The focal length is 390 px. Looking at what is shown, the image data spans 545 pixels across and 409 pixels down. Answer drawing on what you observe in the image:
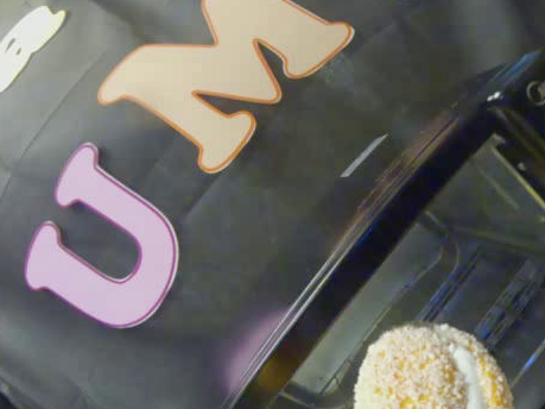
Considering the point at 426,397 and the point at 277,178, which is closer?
the point at 426,397

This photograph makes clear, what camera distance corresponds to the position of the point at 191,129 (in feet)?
2.057

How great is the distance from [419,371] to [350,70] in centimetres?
61.5

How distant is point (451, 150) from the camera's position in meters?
0.136

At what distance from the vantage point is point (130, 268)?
2.108 ft

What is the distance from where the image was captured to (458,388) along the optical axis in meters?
0.092

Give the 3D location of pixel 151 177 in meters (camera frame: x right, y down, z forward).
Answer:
(-0.207, -0.060, 0.633)

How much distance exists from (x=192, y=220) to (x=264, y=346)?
0.511m

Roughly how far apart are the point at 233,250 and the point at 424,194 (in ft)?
1.721

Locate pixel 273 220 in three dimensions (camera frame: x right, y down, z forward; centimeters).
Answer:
(0.2, 2.9, 63.6)

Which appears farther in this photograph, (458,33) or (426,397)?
(458,33)

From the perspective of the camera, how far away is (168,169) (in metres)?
0.632

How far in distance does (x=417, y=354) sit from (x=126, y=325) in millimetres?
652

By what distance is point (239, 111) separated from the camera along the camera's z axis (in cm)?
62.6

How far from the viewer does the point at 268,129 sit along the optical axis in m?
0.628

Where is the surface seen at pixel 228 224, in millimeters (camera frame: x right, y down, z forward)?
(-72, 33, 637)

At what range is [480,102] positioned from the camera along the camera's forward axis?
13.8cm

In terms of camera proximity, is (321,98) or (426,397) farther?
(321,98)

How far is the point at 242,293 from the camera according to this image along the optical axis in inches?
25.22

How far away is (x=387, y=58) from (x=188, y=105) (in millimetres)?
337

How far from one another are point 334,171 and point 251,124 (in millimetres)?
165
